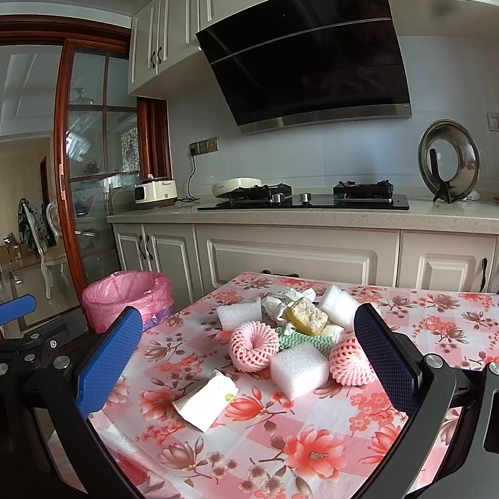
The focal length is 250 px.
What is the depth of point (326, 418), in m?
0.262
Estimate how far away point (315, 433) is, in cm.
24.1
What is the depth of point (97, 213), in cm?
149.5
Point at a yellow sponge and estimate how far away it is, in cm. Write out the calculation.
Position in the image: (309, 316)
Edge pixels: (296, 328), (315, 305)
Size in the image = √((315 − 296)² + (328 − 305)²) = 30 px
Actual size ≈ 5.2 cm
Distance = focal length × actual size / size in the image = 250 × 5.2 / 30 = 43.3 cm
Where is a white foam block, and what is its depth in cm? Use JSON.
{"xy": [299, 370], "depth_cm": 30.9}
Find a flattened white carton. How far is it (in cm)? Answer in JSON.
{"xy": [206, 403], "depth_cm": 28.1}
